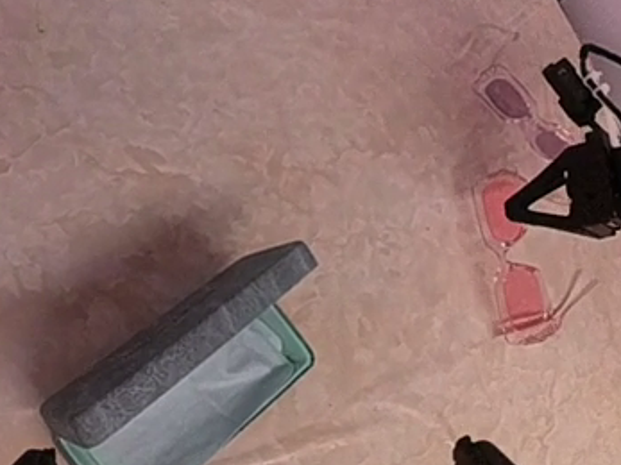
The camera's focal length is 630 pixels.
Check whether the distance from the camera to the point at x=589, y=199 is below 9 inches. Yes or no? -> no
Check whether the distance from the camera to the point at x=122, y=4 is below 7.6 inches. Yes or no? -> no
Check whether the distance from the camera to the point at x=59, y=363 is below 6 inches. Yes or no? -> no
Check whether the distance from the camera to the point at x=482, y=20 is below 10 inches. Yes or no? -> no
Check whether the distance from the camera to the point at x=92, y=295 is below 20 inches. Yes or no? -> yes
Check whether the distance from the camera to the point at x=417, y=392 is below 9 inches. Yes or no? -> no
